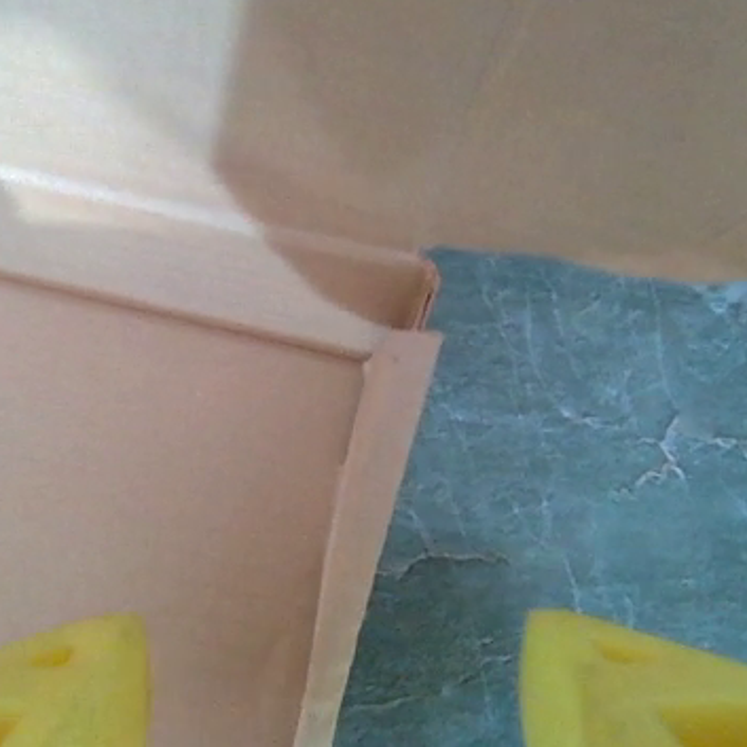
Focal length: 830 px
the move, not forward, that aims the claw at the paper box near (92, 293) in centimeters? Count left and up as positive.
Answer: +4.0, +1.9
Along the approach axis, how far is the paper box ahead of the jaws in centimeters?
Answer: 5.8
